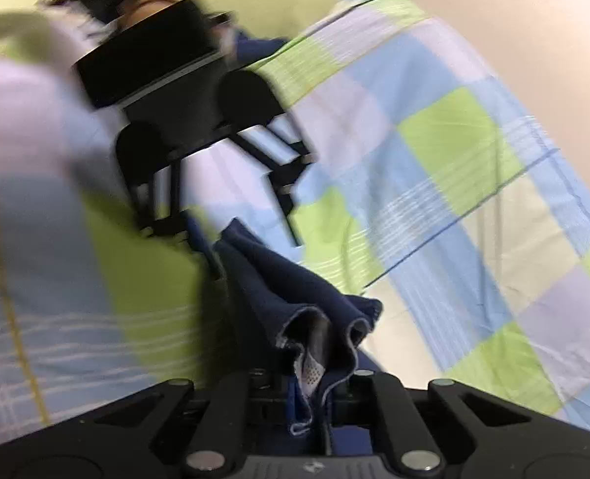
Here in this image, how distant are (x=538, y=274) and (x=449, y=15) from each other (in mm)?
844

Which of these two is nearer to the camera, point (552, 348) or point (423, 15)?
point (552, 348)

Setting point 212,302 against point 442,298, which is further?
point 442,298

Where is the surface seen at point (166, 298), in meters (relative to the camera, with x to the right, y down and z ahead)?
(-0.094, 0.041, 0.255)

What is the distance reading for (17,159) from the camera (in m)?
0.215

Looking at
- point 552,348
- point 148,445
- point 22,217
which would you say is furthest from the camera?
point 552,348

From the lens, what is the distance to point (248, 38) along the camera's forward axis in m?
0.709

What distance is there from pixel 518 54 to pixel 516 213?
2.023 feet

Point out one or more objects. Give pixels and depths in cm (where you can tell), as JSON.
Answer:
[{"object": "navy garment", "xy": [283, 289]}, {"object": "bed", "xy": [445, 171], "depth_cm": 60.1}]

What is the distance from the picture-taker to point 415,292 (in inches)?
22.93

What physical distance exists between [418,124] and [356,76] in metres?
0.160

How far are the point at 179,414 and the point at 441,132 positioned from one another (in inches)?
25.73

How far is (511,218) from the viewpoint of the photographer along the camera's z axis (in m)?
0.563

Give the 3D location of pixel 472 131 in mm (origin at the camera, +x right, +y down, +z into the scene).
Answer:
(316, -202, 595)

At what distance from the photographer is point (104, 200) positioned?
26.5cm

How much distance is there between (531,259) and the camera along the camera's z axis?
0.548 m

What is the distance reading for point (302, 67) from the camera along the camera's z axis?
703mm

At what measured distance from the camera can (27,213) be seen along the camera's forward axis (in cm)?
19.8
